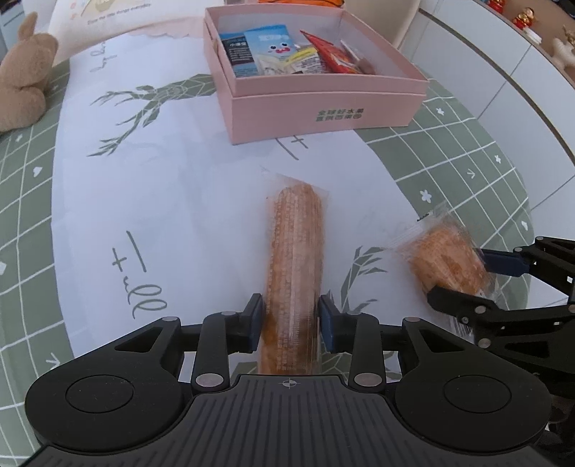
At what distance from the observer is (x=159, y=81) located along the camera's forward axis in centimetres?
24.6

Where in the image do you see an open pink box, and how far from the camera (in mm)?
(323, 104), 203 mm

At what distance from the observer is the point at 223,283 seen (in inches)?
6.68

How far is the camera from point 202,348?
75mm

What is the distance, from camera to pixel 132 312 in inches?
5.97

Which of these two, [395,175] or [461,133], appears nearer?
[395,175]

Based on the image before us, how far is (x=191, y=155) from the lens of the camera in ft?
0.679

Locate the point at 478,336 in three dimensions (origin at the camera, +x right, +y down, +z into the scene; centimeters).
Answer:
(10.3, 5.3, 11.1)

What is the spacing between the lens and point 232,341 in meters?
0.095

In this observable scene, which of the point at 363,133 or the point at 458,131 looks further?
the point at 458,131

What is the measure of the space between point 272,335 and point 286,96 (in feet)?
0.545

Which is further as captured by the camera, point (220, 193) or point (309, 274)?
point (220, 193)

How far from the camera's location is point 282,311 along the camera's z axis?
13.2cm

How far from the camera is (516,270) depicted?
14.5 centimetres

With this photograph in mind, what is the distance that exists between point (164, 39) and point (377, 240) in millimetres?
406

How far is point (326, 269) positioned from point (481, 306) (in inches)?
4.17

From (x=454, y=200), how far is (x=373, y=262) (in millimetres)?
125

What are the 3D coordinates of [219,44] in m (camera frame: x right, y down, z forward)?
(-0.060, -0.169, 0.185)
